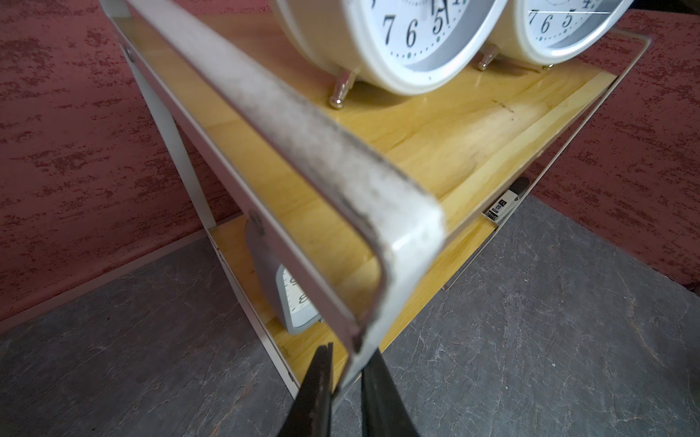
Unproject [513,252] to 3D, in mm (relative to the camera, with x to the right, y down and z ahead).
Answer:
(348, 71, 514)

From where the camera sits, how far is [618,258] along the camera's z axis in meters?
0.542

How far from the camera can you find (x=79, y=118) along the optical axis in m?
0.277

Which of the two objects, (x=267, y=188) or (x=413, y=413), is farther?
(x=413, y=413)

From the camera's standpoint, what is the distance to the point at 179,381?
30.6 cm

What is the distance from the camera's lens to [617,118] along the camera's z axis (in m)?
0.535

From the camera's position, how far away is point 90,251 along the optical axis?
1.205ft

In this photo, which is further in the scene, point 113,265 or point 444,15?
point 113,265

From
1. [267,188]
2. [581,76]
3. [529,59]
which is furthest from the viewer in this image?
[581,76]

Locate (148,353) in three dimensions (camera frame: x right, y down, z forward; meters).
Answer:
(-0.260, 0.168, 0.320)

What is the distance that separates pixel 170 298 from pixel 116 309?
0.067m

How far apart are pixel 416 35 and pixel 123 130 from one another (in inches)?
15.02

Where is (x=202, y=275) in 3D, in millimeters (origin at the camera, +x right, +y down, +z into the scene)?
(-233, 90, 396)

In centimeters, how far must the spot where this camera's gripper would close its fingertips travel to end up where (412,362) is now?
31.1

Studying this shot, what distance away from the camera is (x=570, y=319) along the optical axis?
430 millimetres

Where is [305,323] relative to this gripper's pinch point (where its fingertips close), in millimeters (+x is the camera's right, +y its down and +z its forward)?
(-34, 31, 105)

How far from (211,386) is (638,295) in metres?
0.765

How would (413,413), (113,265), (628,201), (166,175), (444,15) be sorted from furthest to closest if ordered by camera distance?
(628,201) → (113,265) → (166,175) → (413,413) → (444,15)

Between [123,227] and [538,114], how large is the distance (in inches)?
20.32

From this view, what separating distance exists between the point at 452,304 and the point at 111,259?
0.567 metres

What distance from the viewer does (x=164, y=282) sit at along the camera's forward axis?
0.382m

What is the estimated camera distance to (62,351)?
31.0cm

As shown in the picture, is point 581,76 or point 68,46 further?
point 68,46

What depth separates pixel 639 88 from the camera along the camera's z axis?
0.496 meters

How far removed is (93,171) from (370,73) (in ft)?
1.341

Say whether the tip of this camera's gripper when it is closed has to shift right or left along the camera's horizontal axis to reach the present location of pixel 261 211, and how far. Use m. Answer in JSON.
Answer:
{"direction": "left", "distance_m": 0.021}

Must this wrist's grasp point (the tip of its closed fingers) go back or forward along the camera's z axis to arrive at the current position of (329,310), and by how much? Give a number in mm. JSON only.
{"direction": "back", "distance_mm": 44}
